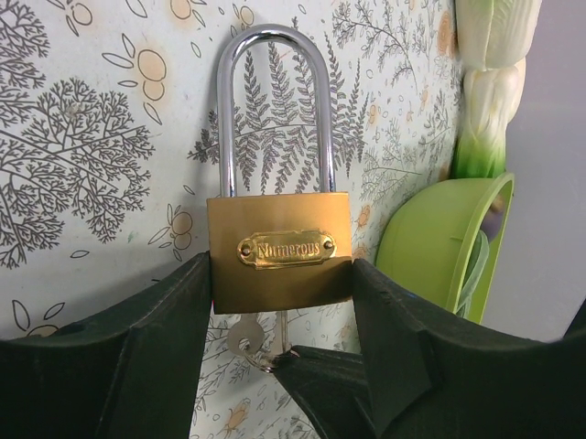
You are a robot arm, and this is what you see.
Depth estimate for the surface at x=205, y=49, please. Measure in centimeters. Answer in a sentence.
The distance between the lens and the surface at x=205, y=49 is 13.7 cm.
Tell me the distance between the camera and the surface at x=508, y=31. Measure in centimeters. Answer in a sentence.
The distance between the lens and the surface at x=508, y=31 is 34.4 cm.
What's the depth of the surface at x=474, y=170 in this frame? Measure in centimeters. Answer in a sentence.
The surface at x=474, y=170 has a depth from the camera of 47.7 cm.
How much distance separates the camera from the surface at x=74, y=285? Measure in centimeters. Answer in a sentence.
Measured from the camera, the surface at x=74, y=285 is 11.7 cm away.
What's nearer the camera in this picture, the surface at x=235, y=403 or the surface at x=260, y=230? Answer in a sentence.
When the surface at x=235, y=403 and the surface at x=260, y=230 are compared by distance to the camera, the closer is the surface at x=260, y=230.
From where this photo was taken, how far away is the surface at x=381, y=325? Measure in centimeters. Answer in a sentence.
The surface at x=381, y=325 appears at a camera distance of 10.4 cm.
